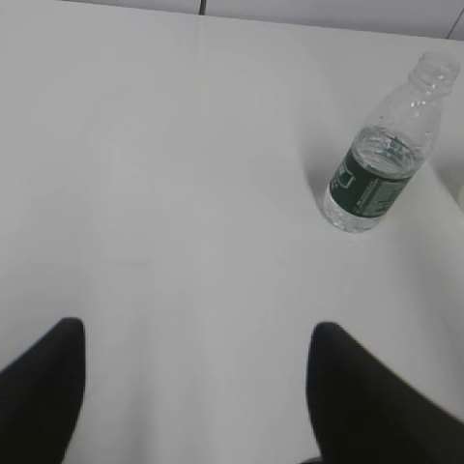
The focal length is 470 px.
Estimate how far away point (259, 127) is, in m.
0.514
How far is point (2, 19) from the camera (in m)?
0.589
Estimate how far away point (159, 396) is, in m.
0.322
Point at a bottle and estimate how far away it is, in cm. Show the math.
Pixel: (374, 164)
Opposite edges: (334, 226), (454, 59)
Apparent span = √((454 − 334)² + (226 − 59)²) = 206 px
Real span ≈ 16.3 cm
Depth = focal length × real span ÷ apparent span = 470 × 16.3 ÷ 206 = 37.2 cm
